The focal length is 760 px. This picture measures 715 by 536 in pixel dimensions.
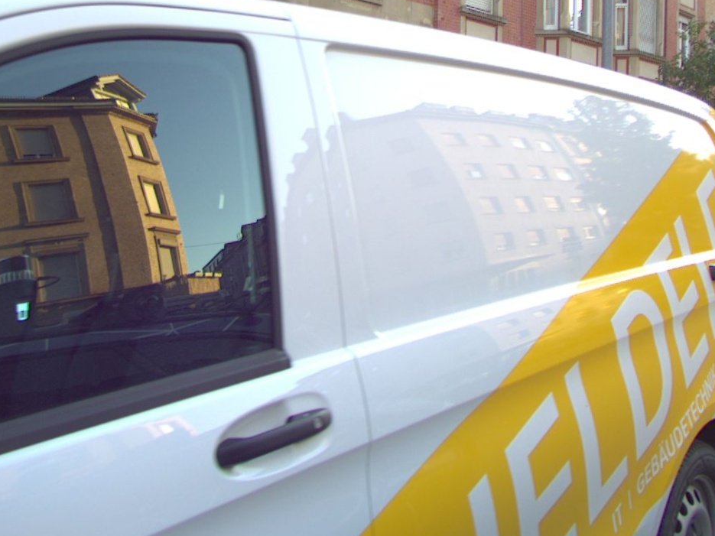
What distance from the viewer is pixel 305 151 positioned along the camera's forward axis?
1.44m

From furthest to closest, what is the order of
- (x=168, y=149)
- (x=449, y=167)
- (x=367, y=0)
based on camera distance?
(x=449, y=167), (x=367, y=0), (x=168, y=149)

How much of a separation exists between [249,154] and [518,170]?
2.69 ft

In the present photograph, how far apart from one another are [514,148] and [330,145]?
59cm

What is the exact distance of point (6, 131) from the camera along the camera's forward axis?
102 cm

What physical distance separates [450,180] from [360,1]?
547mm

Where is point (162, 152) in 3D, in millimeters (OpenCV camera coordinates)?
(-307, -173, 1161)

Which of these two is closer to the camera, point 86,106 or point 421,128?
point 86,106

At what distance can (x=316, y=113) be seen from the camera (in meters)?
1.47

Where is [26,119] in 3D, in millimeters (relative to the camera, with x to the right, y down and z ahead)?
(-496, -211, 1073)

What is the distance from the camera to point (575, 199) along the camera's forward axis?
2151mm

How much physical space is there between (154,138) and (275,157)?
0.72 ft

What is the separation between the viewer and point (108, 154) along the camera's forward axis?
1115 mm

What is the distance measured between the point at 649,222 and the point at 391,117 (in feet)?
3.70

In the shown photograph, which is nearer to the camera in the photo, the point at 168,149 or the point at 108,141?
the point at 108,141

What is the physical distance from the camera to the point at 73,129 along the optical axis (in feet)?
3.66

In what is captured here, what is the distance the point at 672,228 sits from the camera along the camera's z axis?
2.58m

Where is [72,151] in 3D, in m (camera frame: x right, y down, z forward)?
(-0.42, -0.17, 1.08)

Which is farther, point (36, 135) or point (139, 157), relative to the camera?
point (139, 157)

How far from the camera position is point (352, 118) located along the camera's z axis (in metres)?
1.56

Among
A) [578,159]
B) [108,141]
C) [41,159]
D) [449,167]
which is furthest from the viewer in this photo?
[578,159]

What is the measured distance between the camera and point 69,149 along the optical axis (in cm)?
122

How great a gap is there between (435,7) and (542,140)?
0.44 meters
